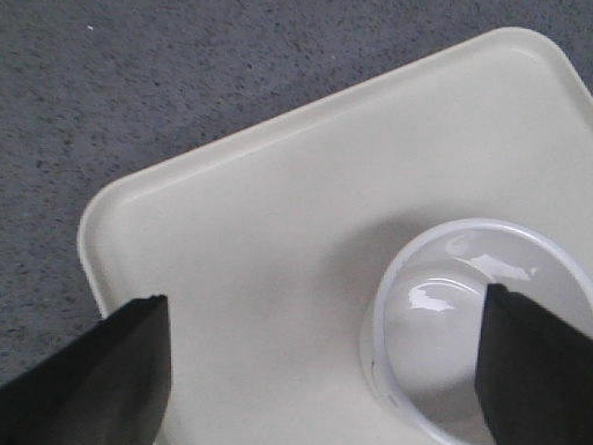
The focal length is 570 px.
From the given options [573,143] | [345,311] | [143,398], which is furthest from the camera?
[573,143]

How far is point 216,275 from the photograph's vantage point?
1.019ft

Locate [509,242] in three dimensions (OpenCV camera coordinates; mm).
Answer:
(92, 9, 243)

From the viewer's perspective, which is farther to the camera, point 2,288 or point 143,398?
point 2,288

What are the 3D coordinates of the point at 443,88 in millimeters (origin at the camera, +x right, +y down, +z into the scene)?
(90, -82, 340)

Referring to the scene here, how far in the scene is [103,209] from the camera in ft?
1.02

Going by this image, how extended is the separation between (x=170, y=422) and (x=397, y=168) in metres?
0.18

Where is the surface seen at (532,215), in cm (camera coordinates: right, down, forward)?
(13.6, -0.4, 32.2)

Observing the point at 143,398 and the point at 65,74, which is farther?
the point at 65,74

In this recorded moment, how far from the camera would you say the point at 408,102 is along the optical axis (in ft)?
1.11

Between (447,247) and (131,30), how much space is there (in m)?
0.23

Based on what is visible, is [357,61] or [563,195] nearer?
[563,195]

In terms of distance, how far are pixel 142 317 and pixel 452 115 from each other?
27.8 cm

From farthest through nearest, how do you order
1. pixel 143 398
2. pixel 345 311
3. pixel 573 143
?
pixel 573 143, pixel 345 311, pixel 143 398

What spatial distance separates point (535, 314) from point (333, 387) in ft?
0.70

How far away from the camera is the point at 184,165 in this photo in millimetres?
318

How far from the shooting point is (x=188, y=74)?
13.54 inches

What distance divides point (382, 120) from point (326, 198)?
0.06m

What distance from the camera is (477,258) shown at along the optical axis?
0.921 feet

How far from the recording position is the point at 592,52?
0.35 m

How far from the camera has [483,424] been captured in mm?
282

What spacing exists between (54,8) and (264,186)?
0.17 m

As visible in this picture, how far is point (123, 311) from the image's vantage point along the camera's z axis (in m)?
0.10
